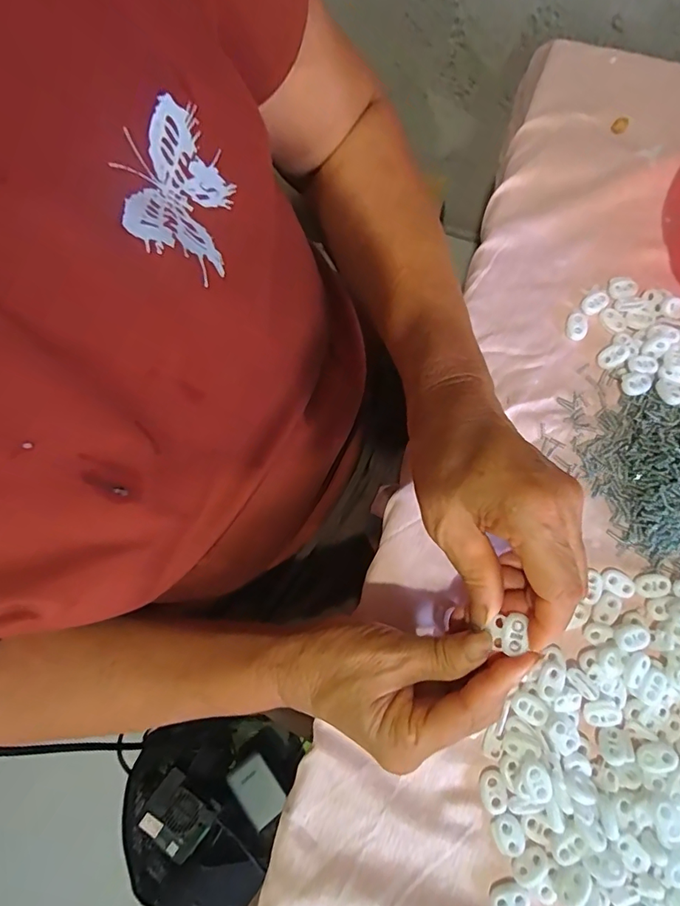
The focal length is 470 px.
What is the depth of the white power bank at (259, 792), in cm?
56.1
